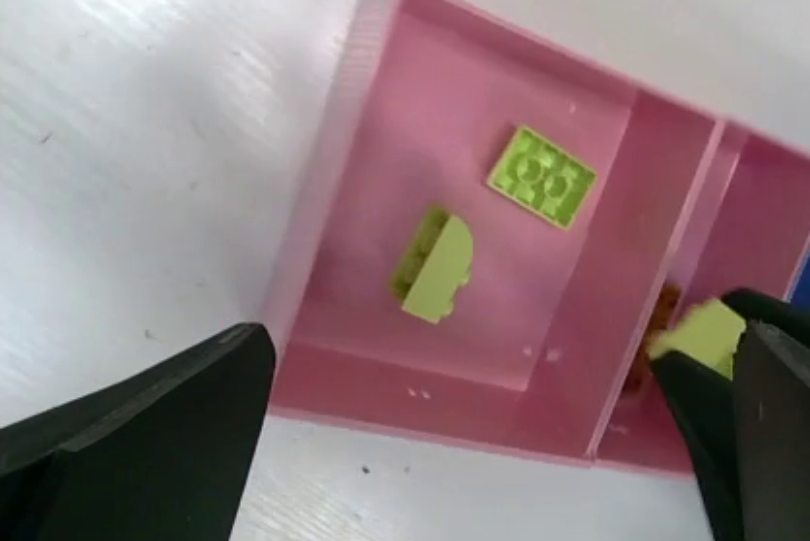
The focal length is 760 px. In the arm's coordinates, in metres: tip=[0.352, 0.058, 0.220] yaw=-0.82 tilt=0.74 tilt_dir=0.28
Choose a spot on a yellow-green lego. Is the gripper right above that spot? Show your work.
Yellow-green lego: pixel (535, 173)
Spot straight below the gripper: (318, 201)
Offset right in the image ~ 0.099 m
Offset up in the image ~ 0.008 m
Image right, in the arm's axes = (cos(yaw), sin(yaw)) = (cos(-0.82), sin(-0.82)) = (0.682, -0.731)
Image up, in the arm's axes = (-sin(yaw), cos(yaw)) = (0.731, 0.682)
Move = offset right * image right + offset up * image up = 0.099 * (0.682, -0.731) + 0.008 * (0.731, 0.682) = (0.073, -0.067) m
Target = tip + move = (0.352, 0.058) + (0.073, -0.067) = (0.425, -0.009) m
Distance to move = sqrt(0.073**2 + (-0.067)**2) = 0.099 m
Lined up (within 0.02 m)? 0.099 >= 0.02, so no
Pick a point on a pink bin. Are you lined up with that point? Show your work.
Pink bin: pixel (566, 324)
Spot straight below the gripper: (318, 201)
Offset right in the image ~ 0.123 m
Offset up in the image ~ -0.071 m
Image right, in the arm's axes = (cos(yaw), sin(yaw)) = (cos(-0.82), sin(-0.82)) = (0.682, -0.731)
Image up, in the arm's axes = (-sin(yaw), cos(yaw)) = (0.731, 0.682)
Move = offset right * image right + offset up * image up = 0.123 * (0.682, -0.731) + (-0.071) * (0.731, 0.682) = (0.032, -0.138) m
Target = tip + move = (0.352, 0.058) + (0.032, -0.138) = (0.384, -0.080) m
Distance to move = sqrt(0.032**2 + (-0.138)**2) = 0.142 m
Lined up (within 0.02 m)? 0.142 >= 0.02, so no
